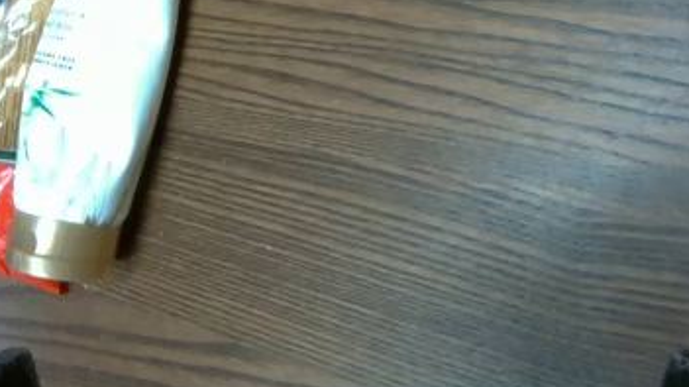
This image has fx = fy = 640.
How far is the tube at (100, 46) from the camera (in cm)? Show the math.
Actual span: about 5.7 cm
Edge pixels: (44, 32), (168, 63)
Span in pixels = sqrt((168 - 44)^2 + (63 - 32)^2) = 128 px
Depth = focal length * actual span / span in pixels = 640 * 5.7 / 128 = 28.5 cm
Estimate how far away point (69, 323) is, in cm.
33.0
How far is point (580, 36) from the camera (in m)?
0.239
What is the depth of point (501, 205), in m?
0.247
